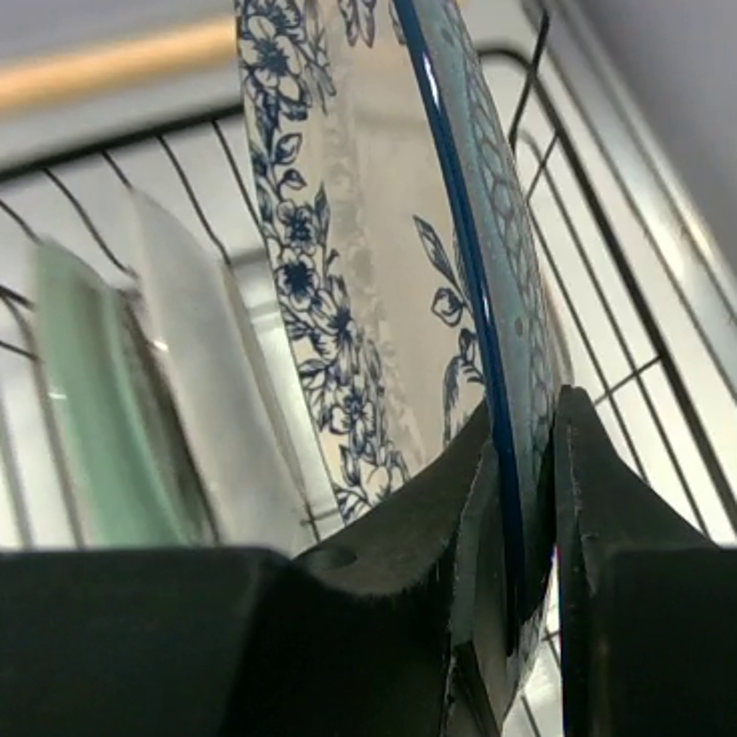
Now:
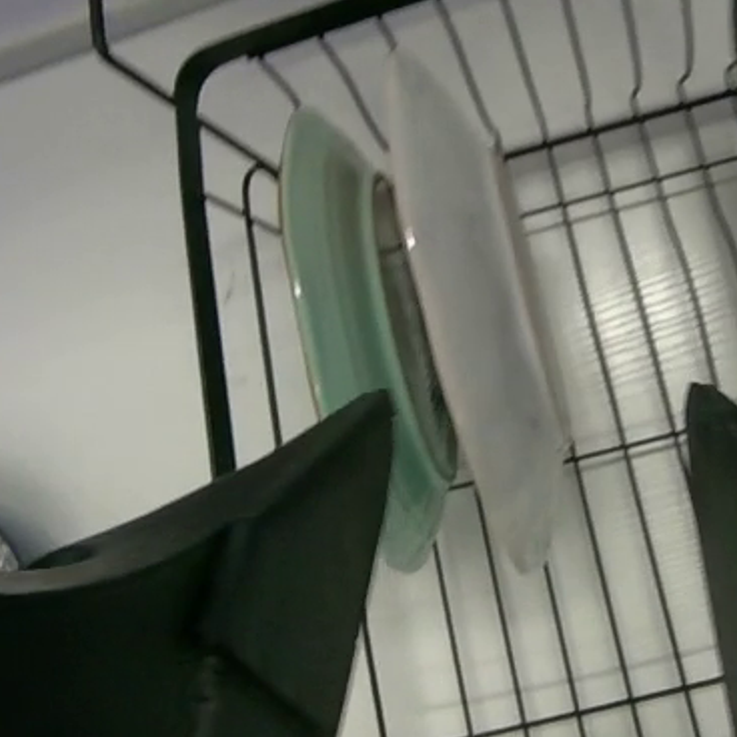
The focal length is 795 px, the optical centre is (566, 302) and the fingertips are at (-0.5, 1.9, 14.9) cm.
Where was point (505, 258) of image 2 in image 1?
[240, 355]
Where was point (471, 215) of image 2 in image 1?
[211, 325]
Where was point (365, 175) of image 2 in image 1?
[104, 291]
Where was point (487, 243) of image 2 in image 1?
[224, 345]
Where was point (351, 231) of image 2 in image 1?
[99, 341]
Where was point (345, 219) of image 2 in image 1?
[93, 332]
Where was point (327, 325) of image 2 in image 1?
[88, 426]
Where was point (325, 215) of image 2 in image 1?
[81, 332]
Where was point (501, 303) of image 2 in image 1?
[240, 393]
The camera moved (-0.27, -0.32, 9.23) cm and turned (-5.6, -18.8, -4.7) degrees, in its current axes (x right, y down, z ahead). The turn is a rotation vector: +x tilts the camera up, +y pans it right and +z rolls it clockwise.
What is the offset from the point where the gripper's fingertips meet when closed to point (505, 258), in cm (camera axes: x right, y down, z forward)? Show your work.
In image 1: (240, 355)
Lens distortion: small, but the parallax is too slight for a reliable depth
Estimated depth ≈ 26.4 cm
Right of the camera = (x - centre x) * depth / focal length = (505 - 566) * 26.4 / 795 = -2.0 cm
Down from the camera = (y - centre y) * depth / focal length = (258 - 302) * 26.4 / 795 = -1.5 cm
Offset = (right, down, depth) - fingertips = (-2.0, -1.5, 26.4) - (-0.5, 1.9, 14.9) = (-1.5, -3.4, 11.5) cm
Between the fingers? no
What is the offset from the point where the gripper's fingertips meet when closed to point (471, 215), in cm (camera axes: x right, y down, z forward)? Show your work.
In image 1: (211, 325)
Lens distortion: small, but the parallax is too slight for a reliable depth
Estimated depth ≈ 25.3 cm
Right of the camera = (x - centre x) * depth / focal length = (471 - 566) * 25.3 / 795 = -3.0 cm
Down from the camera = (y - centre y) * depth / focal length = (215 - 302) * 25.3 / 795 = -2.8 cm
Offset = (right, down, depth) - fingertips = (-3.0, -2.8, 25.3) - (-0.5, 1.9, 14.9) = (-2.5, -4.7, 10.4) cm
Between the fingers? no
